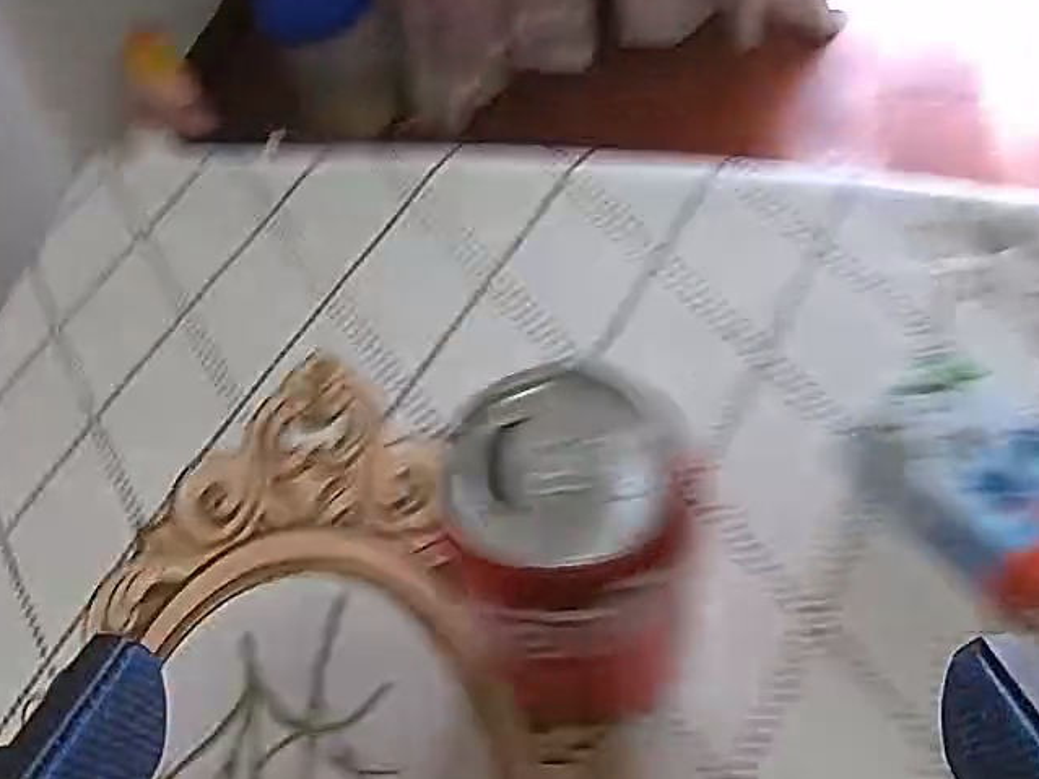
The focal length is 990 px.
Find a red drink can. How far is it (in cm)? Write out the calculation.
Position in the image: (561, 482)
Edge pixels: (452, 562), (692, 527)
Size in the image = sqrt((692 - 452)^2 + (562 - 527)^2) = 243 px
Real size ≈ 5.4 cm
Distance from the camera = focal length * real size / size in the image = 990 * 5.4 / 243 = 22.0 cm
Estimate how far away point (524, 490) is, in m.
0.218
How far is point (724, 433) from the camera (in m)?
0.347
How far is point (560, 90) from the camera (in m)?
1.177
